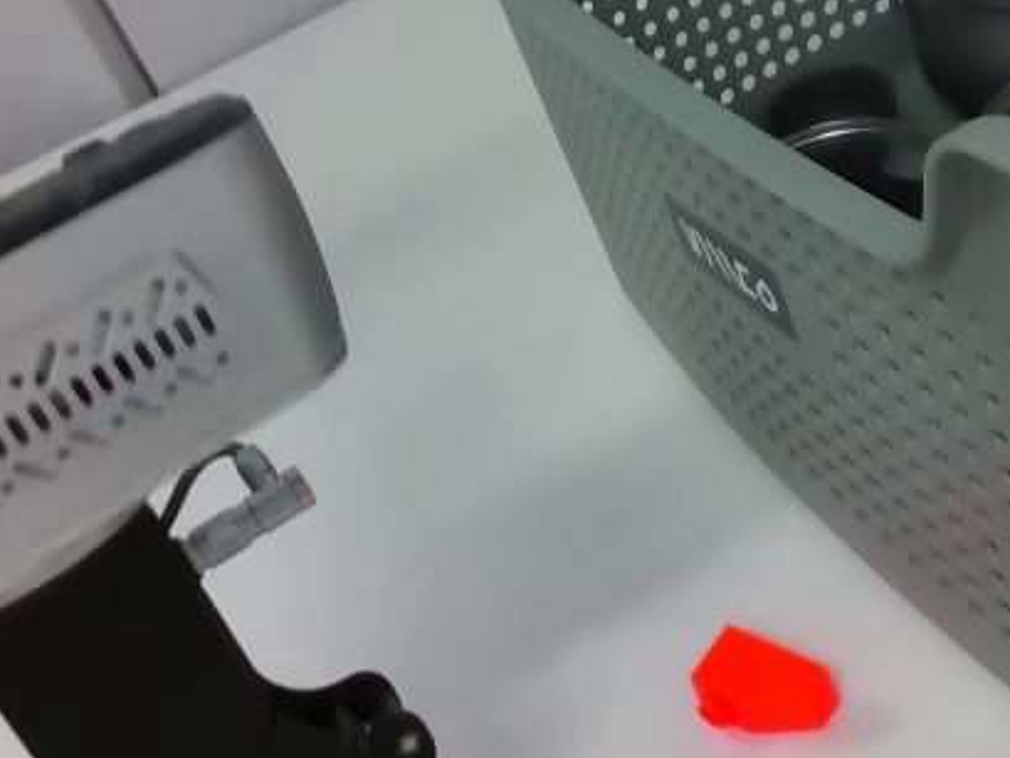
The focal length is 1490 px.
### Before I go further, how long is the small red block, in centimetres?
3.5 centimetres

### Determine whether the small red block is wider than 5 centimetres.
no

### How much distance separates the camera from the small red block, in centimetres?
38.0 centimetres

